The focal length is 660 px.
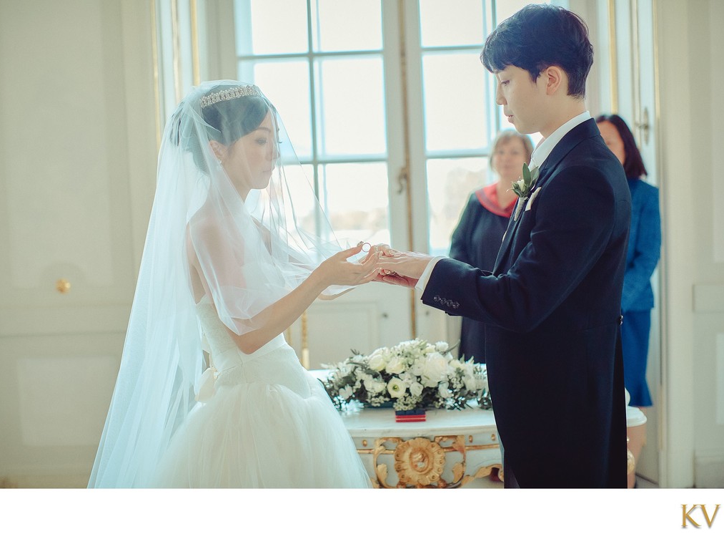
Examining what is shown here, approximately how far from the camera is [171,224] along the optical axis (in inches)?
73.4

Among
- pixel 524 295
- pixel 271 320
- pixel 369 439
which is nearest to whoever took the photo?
pixel 524 295

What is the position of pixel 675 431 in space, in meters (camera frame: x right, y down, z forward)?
(1.57, 0.80, 3.34)

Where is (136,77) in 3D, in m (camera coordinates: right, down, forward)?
(-1.12, -0.96, 3.29)

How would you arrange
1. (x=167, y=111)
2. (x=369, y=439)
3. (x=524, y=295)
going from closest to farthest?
(x=524, y=295), (x=369, y=439), (x=167, y=111)

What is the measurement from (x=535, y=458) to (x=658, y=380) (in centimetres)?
211

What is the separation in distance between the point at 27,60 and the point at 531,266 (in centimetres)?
298

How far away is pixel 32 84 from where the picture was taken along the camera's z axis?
10.9 ft

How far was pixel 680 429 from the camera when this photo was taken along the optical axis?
3.34m

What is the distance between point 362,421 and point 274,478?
60 cm

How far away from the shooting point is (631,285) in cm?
312

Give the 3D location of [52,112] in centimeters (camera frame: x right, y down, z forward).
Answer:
(-156, -80, 334)

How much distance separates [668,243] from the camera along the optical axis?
3.29 metres

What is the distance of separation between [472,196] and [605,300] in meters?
1.91

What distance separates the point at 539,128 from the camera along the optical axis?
1590 millimetres

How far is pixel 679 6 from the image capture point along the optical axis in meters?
3.24

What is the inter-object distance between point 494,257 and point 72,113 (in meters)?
2.22

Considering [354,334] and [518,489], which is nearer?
[518,489]

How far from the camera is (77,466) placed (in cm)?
342

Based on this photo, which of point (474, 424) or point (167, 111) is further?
point (167, 111)

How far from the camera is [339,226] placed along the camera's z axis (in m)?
3.84

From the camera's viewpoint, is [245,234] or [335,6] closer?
[245,234]

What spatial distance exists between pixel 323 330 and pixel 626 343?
1.60 metres
